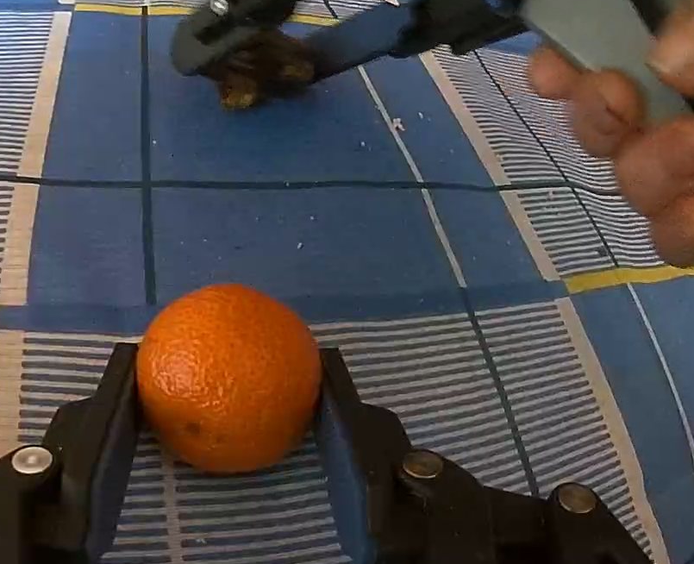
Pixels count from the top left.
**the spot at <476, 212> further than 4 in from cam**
yes

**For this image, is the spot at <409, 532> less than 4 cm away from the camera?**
no

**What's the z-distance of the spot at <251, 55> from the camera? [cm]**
16.5 cm

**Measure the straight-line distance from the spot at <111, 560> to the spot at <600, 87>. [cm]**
14.1 cm

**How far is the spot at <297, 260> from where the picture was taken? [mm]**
154 mm

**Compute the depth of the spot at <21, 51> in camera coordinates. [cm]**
16.7 cm

